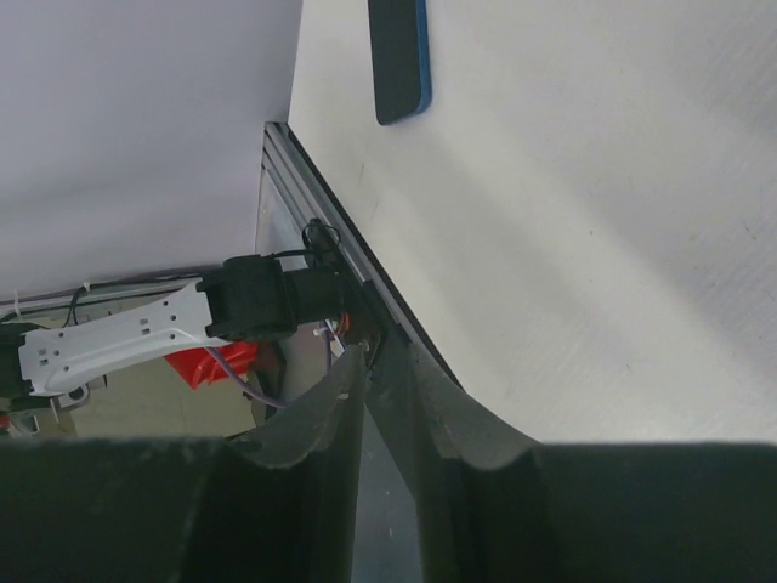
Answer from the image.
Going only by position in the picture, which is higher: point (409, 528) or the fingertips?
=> The fingertips.
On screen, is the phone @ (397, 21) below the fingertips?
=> No.
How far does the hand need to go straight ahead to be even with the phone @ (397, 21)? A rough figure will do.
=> 13 in.
